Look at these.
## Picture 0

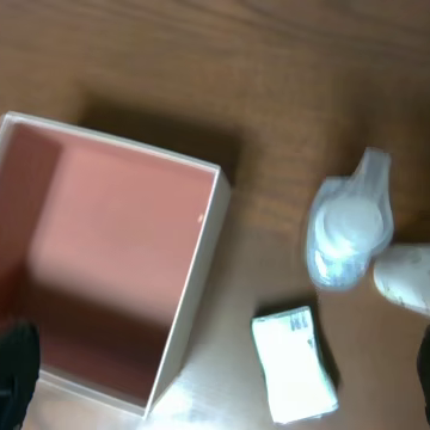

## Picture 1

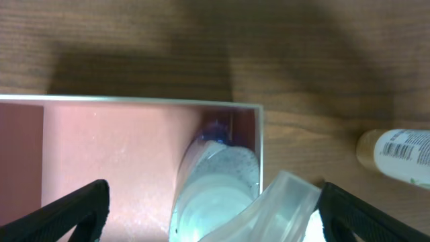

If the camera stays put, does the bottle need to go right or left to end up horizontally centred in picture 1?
Left.
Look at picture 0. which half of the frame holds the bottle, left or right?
Right.
